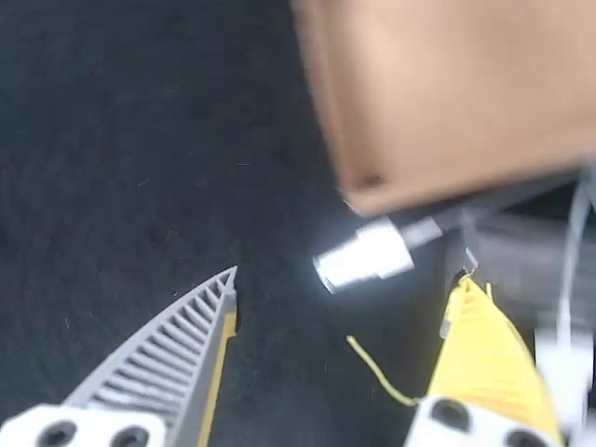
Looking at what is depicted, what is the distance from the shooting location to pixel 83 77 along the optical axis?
22.9 centimetres

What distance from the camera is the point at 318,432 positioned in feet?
0.719

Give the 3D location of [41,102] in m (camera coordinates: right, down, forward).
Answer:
(-0.134, -0.063, 0.232)

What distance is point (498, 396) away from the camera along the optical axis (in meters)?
0.085

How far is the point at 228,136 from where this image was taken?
0.219 meters

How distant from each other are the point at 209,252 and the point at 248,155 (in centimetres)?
5.5

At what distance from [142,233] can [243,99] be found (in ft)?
0.291

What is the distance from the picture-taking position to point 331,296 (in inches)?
8.54

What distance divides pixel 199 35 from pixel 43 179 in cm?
11.6

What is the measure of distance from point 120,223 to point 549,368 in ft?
0.749

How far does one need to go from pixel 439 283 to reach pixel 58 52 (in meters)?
0.235

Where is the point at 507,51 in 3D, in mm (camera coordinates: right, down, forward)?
(105, -80, 203)

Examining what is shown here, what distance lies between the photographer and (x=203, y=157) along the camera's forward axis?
8.71 inches

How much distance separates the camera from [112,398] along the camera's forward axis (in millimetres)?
81

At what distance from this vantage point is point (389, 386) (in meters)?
0.214

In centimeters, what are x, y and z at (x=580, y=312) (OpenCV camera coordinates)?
(14.0, 4.5, 20.2)

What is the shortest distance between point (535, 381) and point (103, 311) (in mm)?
209

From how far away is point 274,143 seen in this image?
0.217 metres
